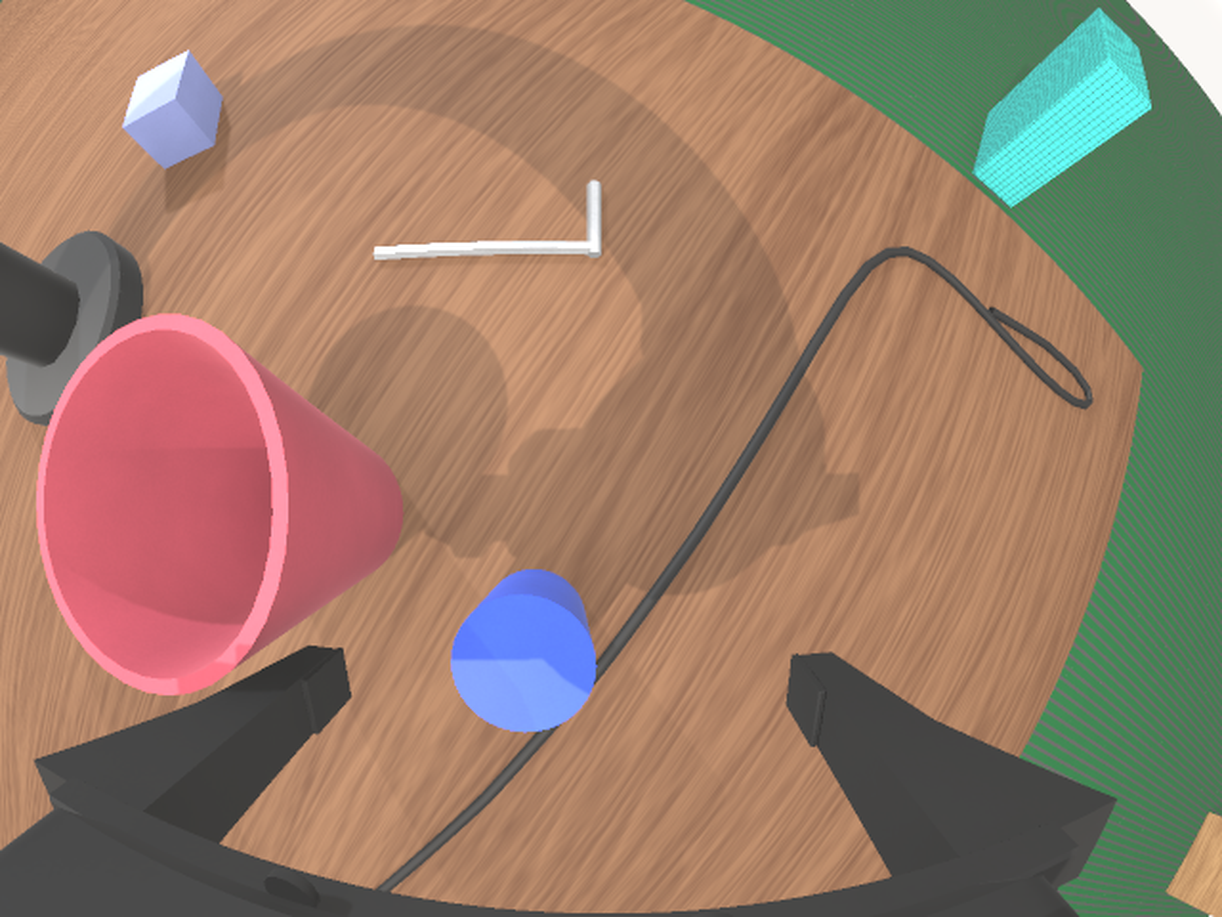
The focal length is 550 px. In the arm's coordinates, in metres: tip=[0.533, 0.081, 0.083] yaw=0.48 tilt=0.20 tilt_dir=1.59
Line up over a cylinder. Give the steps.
Cylinder: at (526, 654)
Going straight down, the gripper lands at: (560, 659)
Offset right in the image ≈ -0.008 m
Offset up in the image ≈ 0.001 m
Image right, in the arm's axes = (cos(yaw), sin(yaw)) = (cos(0.48), sin(0.48)) = (0.887, 0.462)
Image up, in the arm's axes = (-sin(yaw), cos(yaw)) = (-0.462, 0.887)
Move = offset right * image right + offset up * image up = -0.008 * (0.887, 0.462) + 0.001 * (-0.462, 0.887) = (-0.008, -0.003) m
Target = tip + move = (0.533, 0.081) + (-0.008, -0.003) = (0.525, 0.078) m
Distance to move = sqrt((-0.008)^2 + (-0.003)^2) = 0.009 m
Lined up before the move (within 0.02 m)? 0.009 < 0.02, so yes
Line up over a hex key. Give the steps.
Hex key: at (512, 247)
Going straight down, the gripper lands at: (560, 659)
Offset right in the image ≈ -0.018 m
Offset up in the image ≈ 0.124 m
Image right, in the arm's axes = (cos(yaw), sin(yaw)) = (cos(0.48), sin(0.48)) = (0.887, 0.462)
Image up, in the arm's axes = (-sin(yaw), cos(yaw)) = (-0.462, 0.887)
Move = offset right * image right + offset up * image up = -0.018 * (0.887, 0.462) + 0.124 * (-0.462, 0.887) = (-0.073, 0.102) m
Target = tip + move = (0.533, 0.081) + (-0.073, 0.102) = (0.460, 0.183) m
Distance to move = sqrt((-0.073)^2 + 0.102^2) = 0.125 m
Lined up before the move (within 0.02 m)? 0.125 >= 0.02, so no
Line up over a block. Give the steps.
Block: at (174, 111)
Going straight down, the gripper lands at: (560, 659)
Offset right in the image ≈ -0.172 m
Offset up in the image ≈ 0.196 m
Image right, in the arm's axes = (cos(yaw), sin(yaw)) = (cos(0.48), sin(0.48)) = (0.887, 0.462)
Image up, in the arm's axes = (-sin(yaw), cos(yaw)) = (-0.462, 0.887)
Move = offset right * image right + offset up * image up = -0.172 * (0.887, 0.462) + 0.196 * (-0.462, 0.887) = (-0.243, 0.094) m
Target = tip + move = (0.533, 0.081) + (-0.243, 0.094) = (0.290, 0.175) m
Distance to move = sqrt((-0.243)^2 + 0.094^2) = 0.261 m
Lined up before the move (within 0.02 m)? 0.261 >= 0.02, so no
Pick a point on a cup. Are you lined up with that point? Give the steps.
Cup: at (199, 505)
Going straight down, the gripper lands at: (560, 659)
Offset right in the image ≈ -0.102 m
Offset up in the image ≈ 0.033 m
Image right, in the arm's axes = (cos(yaw), sin(yaw)) = (cos(0.48), sin(0.48)) = (0.887, 0.462)
Image up, in the arm's axes = (-sin(yaw), cos(yaw)) = (-0.462, 0.887)
Move = offset right * image right + offset up * image up = -0.102 * (0.887, 0.462) + 0.033 * (-0.462, 0.887) = (-0.106, -0.018) m
Target = tip + move = (0.533, 0.081) + (-0.106, -0.018) = (0.427, 0.063) m
Distance to move = sqrt((-0.106)^2 + (-0.018)^2) = 0.108 m
Lined up (within 0.02 m)? 0.108 >= 0.02, so no
